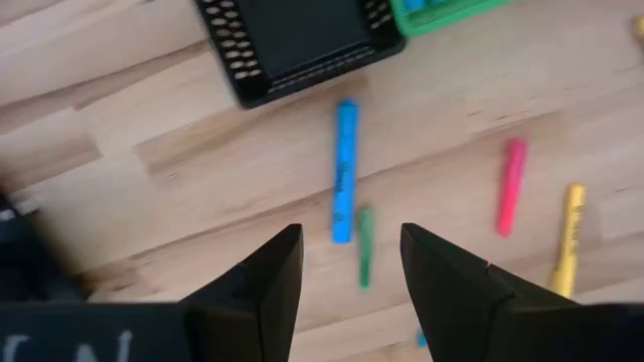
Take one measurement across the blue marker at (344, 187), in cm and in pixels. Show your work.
Physical size ≈ 12.0 cm
Edge pixels: (341, 243), (349, 99)
Apparent size = √((349 - 341)² + (243 - 99)²) = 144 px
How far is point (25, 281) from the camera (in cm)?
29.0
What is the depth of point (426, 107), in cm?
26.0
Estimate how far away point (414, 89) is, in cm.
25.5
